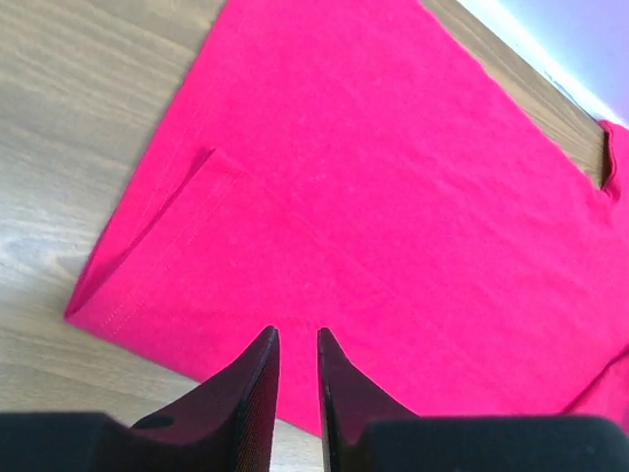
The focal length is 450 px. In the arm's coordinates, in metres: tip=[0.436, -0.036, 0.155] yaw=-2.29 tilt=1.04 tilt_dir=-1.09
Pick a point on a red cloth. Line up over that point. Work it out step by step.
Red cloth: pixel (338, 177)
Where the gripper would land: (188, 324)
Error right in the picture ≈ 0.105 m
Error up in the picture ≈ 0.103 m
Picture right, in the arm's axes = (cos(yaw), sin(yaw)) = (cos(-2.29), sin(-2.29)) = (-0.659, -0.752)
Picture up, in the arm's axes = (-sin(yaw), cos(yaw)) = (0.752, -0.659)
Move = error right × picture right + error up × picture up = 0.105 × (-0.659, -0.752) + 0.103 × (0.752, -0.659) = (0.008, -0.147) m
Goal = tip + move = (0.436, -0.036) + (0.008, -0.147) = (0.444, -0.183) m
Distance to move = √(0.008² + (-0.147)²) = 0.147 m
Lined up already (within 0.02 m)? 0.147 ≥ 0.02, so no
